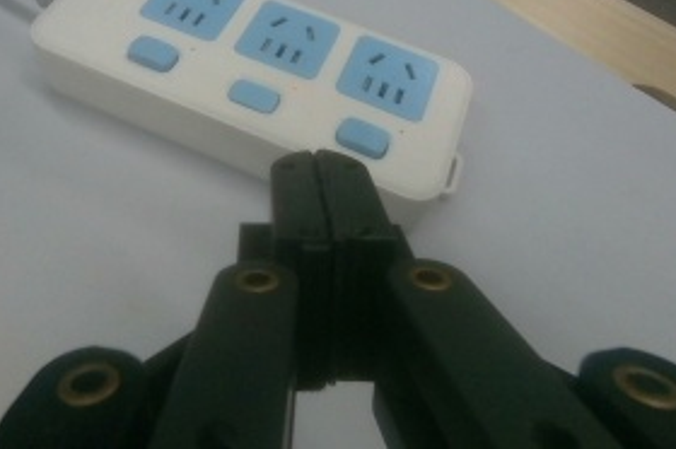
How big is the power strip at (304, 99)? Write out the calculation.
Real span ≈ 16.8 cm
Opposite edges: (49, 6), (460, 156)
Apparent span = √((460 − 49)² + (156 − 6)²) = 438 px
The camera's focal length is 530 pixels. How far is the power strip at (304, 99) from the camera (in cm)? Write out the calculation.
Distance = focal length × real span ÷ apparent span = 530 × 16.8 ÷ 438 = 20.3 cm
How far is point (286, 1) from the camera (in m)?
0.223
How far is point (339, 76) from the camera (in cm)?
20.2
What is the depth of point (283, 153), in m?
0.188
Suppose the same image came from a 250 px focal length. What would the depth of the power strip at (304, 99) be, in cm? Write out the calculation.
Distance = focal length × real span ÷ apparent span = 250 × 16.8 ÷ 438 = 9.6 cm
